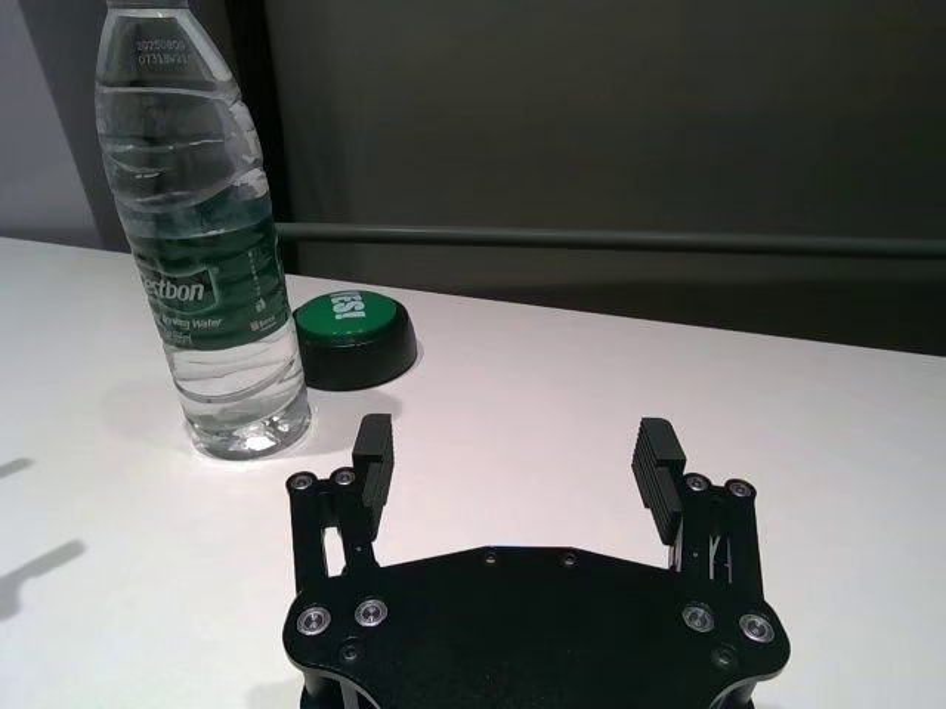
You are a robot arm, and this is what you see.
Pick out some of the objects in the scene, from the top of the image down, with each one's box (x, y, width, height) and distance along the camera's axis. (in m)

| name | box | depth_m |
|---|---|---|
| clear plastic water bottle | [96, 0, 214, 459] | 0.215 |
| green and black button | [294, 291, 123, 100] | 0.337 |

